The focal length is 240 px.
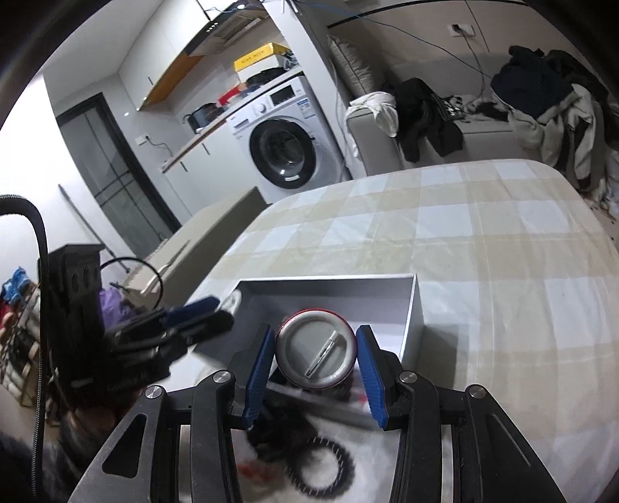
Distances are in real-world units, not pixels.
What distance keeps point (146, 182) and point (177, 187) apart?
348mm

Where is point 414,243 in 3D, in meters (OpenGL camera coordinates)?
(0.121, 0.031, -0.277)

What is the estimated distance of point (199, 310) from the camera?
7.85 inches

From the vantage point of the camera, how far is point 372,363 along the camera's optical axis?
3.41 inches

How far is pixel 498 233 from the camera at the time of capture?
8.70 inches

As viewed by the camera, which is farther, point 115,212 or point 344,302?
point 115,212

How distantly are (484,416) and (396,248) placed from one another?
0.816ft

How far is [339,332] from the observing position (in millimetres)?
120

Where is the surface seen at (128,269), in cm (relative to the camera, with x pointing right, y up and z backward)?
(-119.2, -0.6, -116.7)

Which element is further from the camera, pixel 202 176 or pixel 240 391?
pixel 202 176

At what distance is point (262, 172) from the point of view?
1454mm

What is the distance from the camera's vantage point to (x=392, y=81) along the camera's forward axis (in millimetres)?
1117

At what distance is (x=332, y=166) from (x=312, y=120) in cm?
30.3

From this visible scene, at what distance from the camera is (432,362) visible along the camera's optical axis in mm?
165

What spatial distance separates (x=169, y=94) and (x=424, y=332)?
3.011 meters

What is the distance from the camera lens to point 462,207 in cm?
28.4

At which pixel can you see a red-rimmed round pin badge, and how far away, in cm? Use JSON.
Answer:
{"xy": [315, 355], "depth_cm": 11.7}

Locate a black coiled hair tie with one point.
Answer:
(323, 470)
